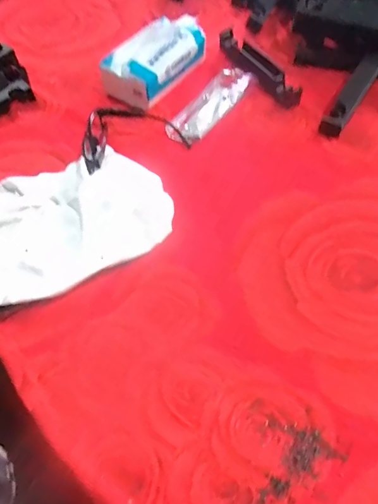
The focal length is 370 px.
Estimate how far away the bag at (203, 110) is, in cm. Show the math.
Opposite edges: (174, 140), (244, 72)
True size: about 14.2 cm
Size in the image = sqrt((244 - 174)^2 + (140 - 72)^2) = 98 px
Distance from the camera = focal length * true size / size in the image = 370 * 14.2 / 98 = 53.6 cm
